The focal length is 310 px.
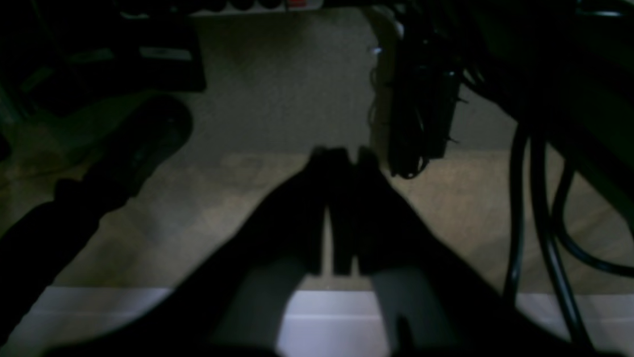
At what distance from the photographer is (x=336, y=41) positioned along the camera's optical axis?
0.173m

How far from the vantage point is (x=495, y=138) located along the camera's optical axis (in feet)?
0.671

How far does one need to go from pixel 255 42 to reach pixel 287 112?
0.045 metres

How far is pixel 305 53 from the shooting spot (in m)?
0.178

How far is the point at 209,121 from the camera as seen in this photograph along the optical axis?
211 mm

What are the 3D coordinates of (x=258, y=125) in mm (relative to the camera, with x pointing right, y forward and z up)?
(-39, 210, 35)

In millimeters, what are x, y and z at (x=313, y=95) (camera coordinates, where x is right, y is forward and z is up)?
(-2, 193, 52)

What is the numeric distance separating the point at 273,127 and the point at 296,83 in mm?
35

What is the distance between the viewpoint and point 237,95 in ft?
0.650

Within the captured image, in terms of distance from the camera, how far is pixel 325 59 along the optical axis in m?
0.180

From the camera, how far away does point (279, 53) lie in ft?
0.590

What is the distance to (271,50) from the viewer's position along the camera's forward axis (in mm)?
179

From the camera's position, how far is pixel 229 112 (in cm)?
20.7

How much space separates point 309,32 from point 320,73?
0.023m

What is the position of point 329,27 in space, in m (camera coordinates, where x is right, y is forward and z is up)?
(0.007, 0.168, 0.082)
